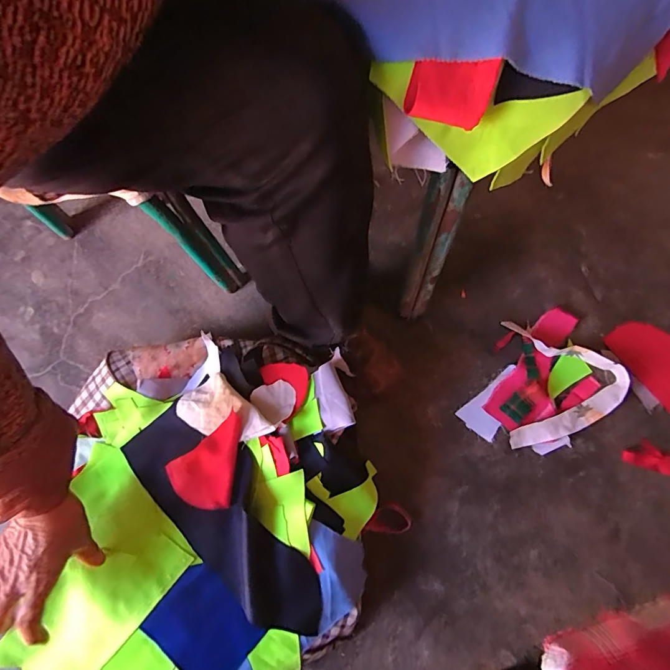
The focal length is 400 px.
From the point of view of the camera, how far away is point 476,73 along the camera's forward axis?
0.246 meters

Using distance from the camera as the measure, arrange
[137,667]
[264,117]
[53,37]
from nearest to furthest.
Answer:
[53,37] → [264,117] → [137,667]

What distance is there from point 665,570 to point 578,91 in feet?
2.097

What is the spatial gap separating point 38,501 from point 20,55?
375mm

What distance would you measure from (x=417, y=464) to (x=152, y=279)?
52.5cm

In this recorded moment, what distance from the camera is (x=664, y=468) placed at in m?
0.566

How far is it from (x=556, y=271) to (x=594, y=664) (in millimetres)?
514

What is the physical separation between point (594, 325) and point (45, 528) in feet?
2.507

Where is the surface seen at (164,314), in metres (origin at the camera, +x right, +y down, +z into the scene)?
(-0.288, -0.035, 0.671)

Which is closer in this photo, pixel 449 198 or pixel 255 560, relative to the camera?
pixel 449 198

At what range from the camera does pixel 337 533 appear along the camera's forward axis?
491 mm

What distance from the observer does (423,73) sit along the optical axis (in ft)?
0.794

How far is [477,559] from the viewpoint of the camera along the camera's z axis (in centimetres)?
55.9

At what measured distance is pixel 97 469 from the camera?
526 mm

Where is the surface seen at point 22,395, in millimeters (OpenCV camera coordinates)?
(-284, 55, 362)

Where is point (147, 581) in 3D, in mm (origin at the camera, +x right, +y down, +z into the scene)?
(-223, 293, 473)

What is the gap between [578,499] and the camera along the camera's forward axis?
0.568 m

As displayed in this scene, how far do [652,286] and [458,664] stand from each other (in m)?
0.628

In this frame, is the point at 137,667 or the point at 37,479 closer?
the point at 37,479

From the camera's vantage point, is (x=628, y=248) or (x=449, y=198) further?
(x=628, y=248)

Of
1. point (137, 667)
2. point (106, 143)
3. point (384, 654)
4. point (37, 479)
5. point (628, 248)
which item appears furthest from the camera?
point (628, 248)

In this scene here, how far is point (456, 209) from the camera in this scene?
40.0 centimetres

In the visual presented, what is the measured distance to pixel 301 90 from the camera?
0.750 feet
